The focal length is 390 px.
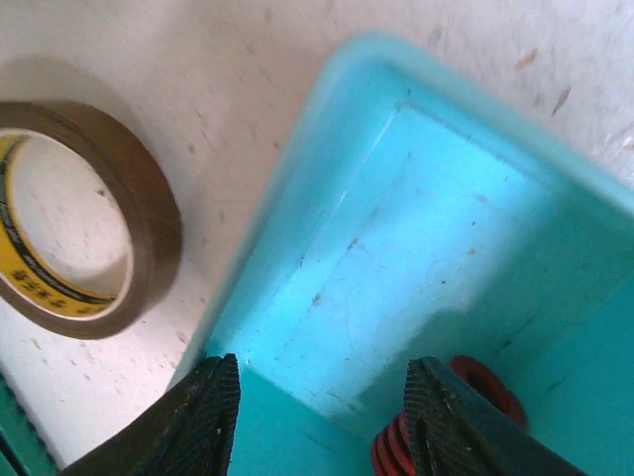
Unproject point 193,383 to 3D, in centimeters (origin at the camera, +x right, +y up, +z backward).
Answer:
(-2.4, -2.6, -7.2)

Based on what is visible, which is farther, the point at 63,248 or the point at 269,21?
the point at 63,248

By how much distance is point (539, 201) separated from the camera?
0.393ft

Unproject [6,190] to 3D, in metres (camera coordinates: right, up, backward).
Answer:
(-0.142, 0.023, -0.171)

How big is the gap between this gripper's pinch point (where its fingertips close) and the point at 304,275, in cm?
5.8

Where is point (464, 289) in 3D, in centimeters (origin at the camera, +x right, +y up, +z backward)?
(5.0, -1.6, -13.6)

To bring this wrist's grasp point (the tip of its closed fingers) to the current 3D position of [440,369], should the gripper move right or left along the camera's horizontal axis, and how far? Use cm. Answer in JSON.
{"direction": "right", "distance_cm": 2.3}

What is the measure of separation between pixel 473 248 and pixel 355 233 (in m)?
0.040

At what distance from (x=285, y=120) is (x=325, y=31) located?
3.0 centimetres

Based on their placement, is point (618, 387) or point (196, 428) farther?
point (618, 387)

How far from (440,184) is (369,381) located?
0.282 feet

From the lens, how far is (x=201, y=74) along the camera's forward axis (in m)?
0.134

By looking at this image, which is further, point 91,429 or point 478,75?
point 91,429

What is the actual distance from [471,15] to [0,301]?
0.253 metres

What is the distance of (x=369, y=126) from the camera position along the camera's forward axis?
0.124 metres

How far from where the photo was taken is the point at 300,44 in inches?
4.83

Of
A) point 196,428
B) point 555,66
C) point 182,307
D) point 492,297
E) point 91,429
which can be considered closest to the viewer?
point 196,428

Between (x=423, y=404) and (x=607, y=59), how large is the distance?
0.348 ft

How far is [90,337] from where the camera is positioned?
16.8 cm

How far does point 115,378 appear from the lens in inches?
7.97

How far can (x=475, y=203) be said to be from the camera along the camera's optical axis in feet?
0.408

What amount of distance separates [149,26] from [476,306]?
0.151 metres

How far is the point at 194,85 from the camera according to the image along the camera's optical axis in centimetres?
13.6

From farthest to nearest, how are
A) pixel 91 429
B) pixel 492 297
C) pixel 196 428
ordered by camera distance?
pixel 91 429, pixel 492 297, pixel 196 428

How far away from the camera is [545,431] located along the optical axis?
12.7cm

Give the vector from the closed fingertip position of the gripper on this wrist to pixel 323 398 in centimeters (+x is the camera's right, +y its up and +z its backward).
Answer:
(-0.1, -3.4, -7.3)

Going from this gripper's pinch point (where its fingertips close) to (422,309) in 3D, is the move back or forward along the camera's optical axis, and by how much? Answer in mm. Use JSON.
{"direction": "forward", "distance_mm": 47}
